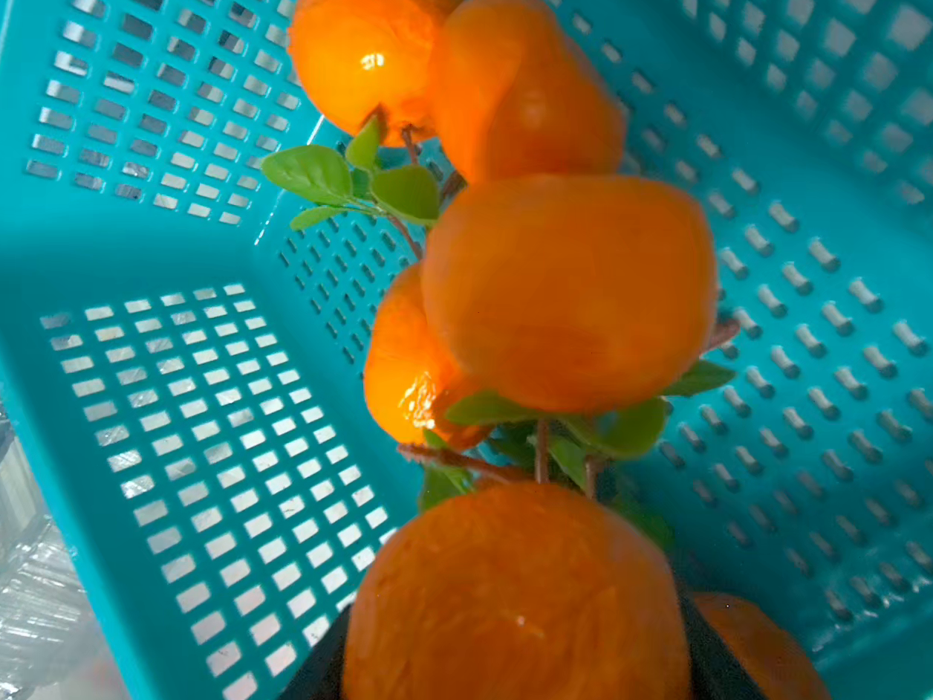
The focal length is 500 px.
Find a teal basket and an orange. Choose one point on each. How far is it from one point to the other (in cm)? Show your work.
Teal basket: at (905, 62), depth: about 9.8 cm
Orange: at (519, 654), depth: about 7.0 cm
Offset across the image: about 11.9 cm
Depth offset = 9.8 - 7.0 = 2.8 cm
Straight-line distance = sqrt(offset across the image^2 + depth offset^2) = sqrt(11.9^2 + 2.8^2) = 12.2 cm
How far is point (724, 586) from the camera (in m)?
0.169
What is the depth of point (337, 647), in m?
0.080
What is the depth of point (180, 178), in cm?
22.0
